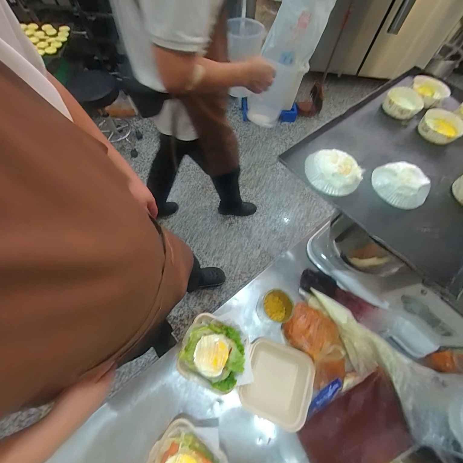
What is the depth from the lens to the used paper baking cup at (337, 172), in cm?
48.1
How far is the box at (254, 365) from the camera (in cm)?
51.9
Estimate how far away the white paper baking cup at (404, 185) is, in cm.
47.3
